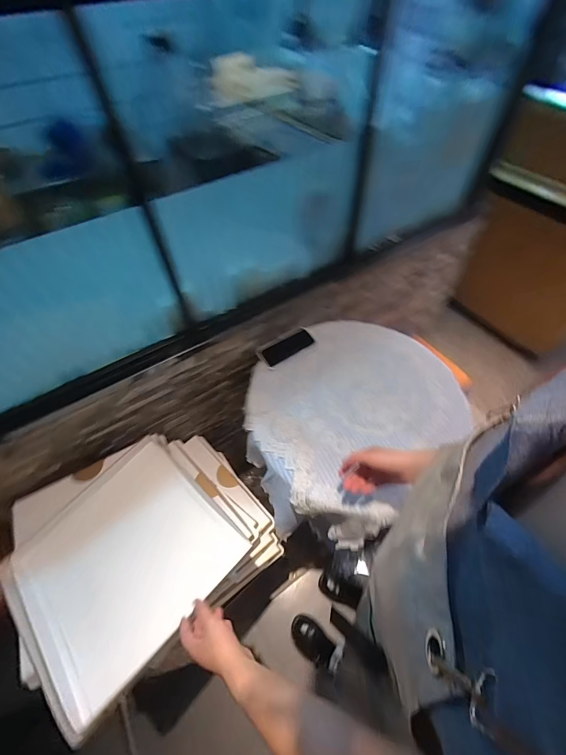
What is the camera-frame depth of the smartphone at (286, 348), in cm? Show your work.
Edges: (263, 360), (310, 333)
Physical size across the view ≈ 15.6 cm
Size in the image = √((310 − 263)² + (360 − 333)²) = 54 px
Focal length ≈ 320 px
Depth = focal length × physical size / size in the image = 320 × 15.6 / 54 = 92.4 cm
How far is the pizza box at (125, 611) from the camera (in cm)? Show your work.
Edges: (198, 470), (31, 662)
Physical size across the view ≈ 52.7 cm
Size in the image = √((198 − 31)² + (662 − 470)²) = 254 px
Depth = focal length × physical size / size in the image = 320 × 52.7 / 254 = 66.4 cm
